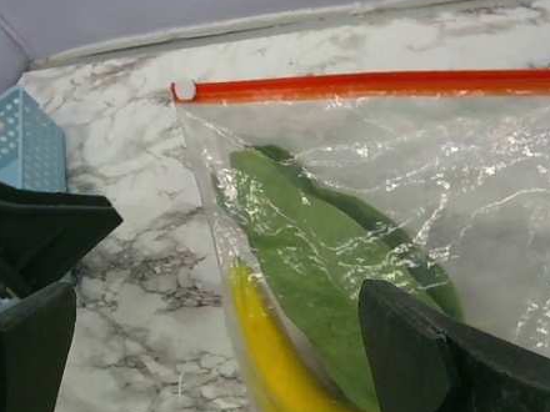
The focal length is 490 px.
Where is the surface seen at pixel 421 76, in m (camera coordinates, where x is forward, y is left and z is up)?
(0.275, -0.079, 0.070)

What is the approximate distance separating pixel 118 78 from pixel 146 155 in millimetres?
178

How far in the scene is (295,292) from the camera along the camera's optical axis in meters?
0.27

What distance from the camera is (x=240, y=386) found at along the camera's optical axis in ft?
1.25

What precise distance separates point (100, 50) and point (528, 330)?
68.9 centimetres

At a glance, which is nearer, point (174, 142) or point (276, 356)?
point (276, 356)

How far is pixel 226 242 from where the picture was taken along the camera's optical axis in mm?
307

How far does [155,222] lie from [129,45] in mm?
344

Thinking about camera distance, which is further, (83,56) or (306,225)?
(83,56)

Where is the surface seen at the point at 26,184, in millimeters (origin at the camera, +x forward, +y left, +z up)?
(516, 269, 24)

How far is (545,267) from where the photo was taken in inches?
13.42

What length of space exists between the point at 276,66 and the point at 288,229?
12.80 inches

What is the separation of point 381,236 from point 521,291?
136 mm

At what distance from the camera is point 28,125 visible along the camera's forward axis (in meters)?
0.58

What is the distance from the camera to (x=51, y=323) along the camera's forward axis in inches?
4.87

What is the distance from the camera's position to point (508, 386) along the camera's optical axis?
0.238ft

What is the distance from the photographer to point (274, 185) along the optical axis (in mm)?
287

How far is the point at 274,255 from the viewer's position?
0.28 metres

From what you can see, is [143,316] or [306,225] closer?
[306,225]

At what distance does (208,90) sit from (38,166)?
0.35 m

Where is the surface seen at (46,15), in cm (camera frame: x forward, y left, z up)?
(74.9, 35.4, 29.6)

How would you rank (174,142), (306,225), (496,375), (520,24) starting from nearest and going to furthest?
(496,375)
(306,225)
(520,24)
(174,142)

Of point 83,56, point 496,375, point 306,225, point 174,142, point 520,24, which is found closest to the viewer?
point 496,375
